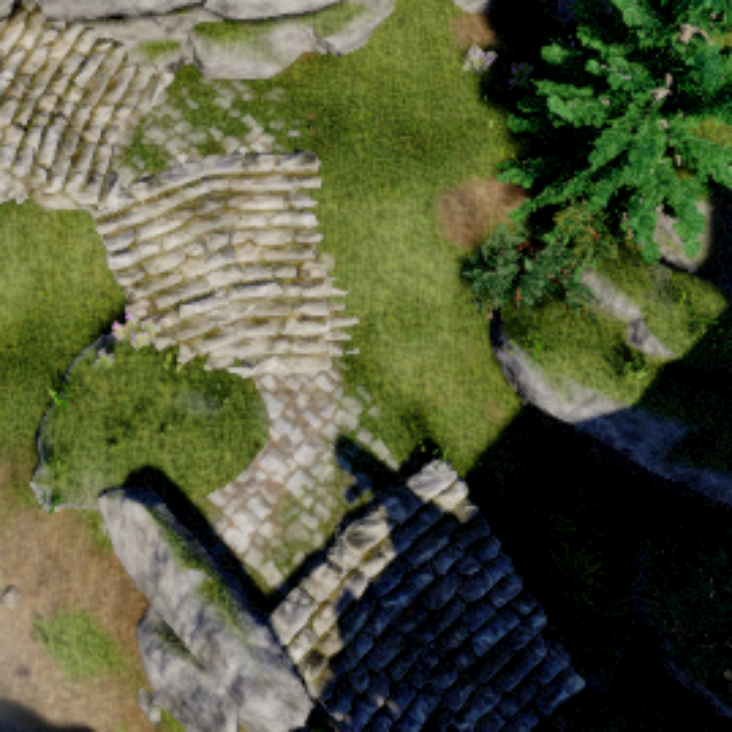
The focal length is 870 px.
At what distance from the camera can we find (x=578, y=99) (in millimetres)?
14739

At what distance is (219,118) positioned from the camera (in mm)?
16314

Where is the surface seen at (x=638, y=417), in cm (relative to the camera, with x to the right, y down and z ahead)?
(432, 67, 1603)

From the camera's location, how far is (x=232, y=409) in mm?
15395

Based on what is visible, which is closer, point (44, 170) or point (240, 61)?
point (44, 170)

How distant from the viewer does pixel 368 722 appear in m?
14.4

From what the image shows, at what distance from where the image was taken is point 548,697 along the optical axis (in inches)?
626

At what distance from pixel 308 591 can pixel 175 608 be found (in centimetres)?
204

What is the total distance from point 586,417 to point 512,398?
4.85 feet

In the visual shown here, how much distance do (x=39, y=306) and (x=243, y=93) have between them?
581 centimetres

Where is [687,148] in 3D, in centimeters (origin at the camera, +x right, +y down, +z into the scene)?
(526, -377, 1547)

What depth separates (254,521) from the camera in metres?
14.7

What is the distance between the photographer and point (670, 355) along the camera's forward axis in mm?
16266

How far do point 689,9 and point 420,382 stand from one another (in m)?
7.36

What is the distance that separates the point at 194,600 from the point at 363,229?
6.85 metres

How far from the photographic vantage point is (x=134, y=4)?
49.9 ft

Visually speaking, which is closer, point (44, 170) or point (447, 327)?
point (44, 170)

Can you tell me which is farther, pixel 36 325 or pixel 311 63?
pixel 311 63

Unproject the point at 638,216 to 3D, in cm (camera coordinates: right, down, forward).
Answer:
(430, -255, 1507)

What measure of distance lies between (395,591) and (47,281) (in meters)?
7.91

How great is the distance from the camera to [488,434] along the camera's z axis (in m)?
16.9
